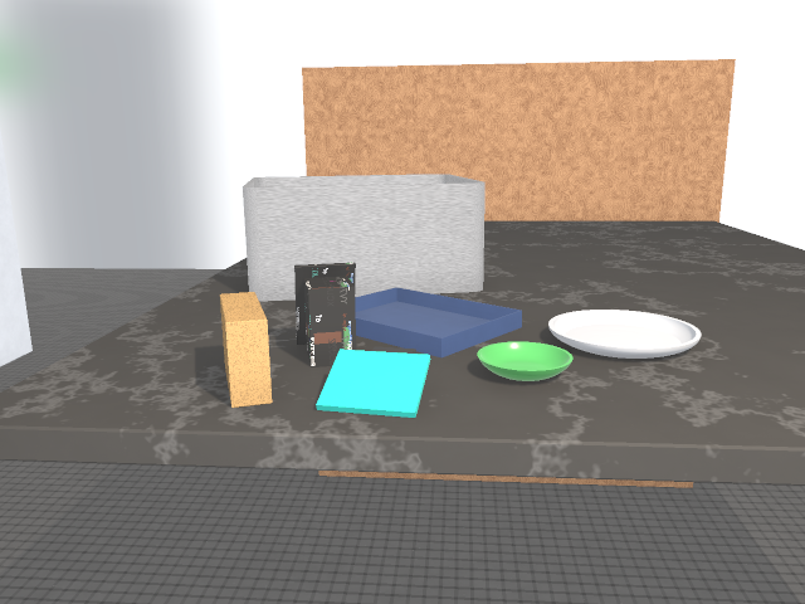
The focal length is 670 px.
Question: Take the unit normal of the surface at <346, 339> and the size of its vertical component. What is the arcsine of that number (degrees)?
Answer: 0°

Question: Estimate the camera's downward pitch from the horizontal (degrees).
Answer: 14°

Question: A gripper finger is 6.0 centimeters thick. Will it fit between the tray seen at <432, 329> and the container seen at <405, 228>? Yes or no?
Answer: No

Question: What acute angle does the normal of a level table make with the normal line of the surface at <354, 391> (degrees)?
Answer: 22°

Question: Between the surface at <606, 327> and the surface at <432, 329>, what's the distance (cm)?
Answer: 20.1 centimeters

